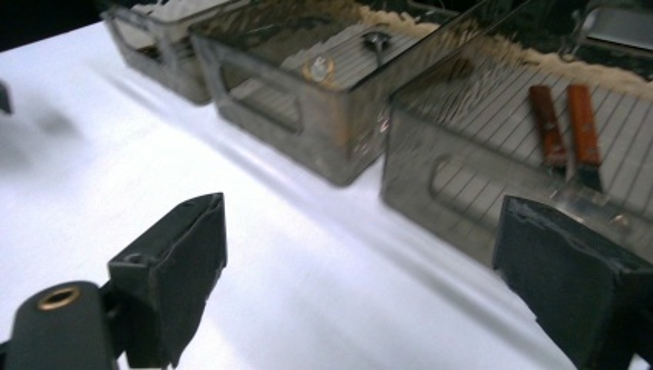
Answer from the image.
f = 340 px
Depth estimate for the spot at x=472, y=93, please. 10.7 inches.
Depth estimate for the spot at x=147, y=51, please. 12.8 inches.
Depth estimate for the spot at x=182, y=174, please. 9.8 inches.
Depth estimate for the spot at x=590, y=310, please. 2.5 inches.
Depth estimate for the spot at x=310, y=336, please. 6.5 inches.
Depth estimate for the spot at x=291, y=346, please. 6.4 inches.
